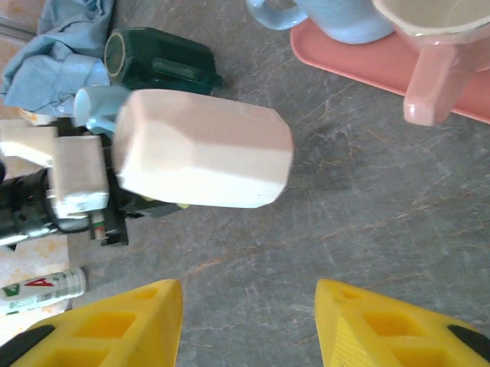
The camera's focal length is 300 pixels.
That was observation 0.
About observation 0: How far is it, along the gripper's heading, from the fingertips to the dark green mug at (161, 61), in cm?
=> 28cm
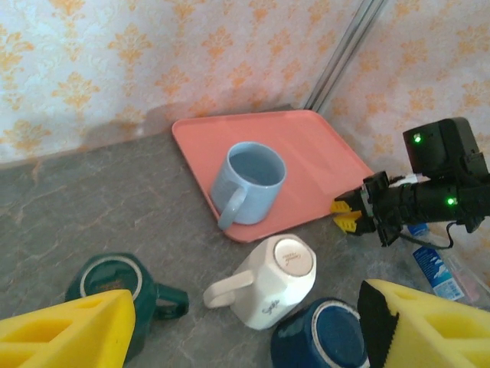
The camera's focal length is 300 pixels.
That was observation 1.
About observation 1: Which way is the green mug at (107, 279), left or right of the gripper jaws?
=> Left
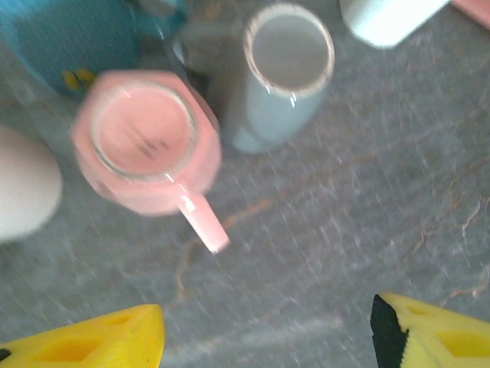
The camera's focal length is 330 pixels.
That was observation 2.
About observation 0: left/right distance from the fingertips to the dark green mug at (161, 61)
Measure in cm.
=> 9cm left
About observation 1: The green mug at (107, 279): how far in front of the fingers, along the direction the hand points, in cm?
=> 12cm
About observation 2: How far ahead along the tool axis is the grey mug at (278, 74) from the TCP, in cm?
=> 12cm
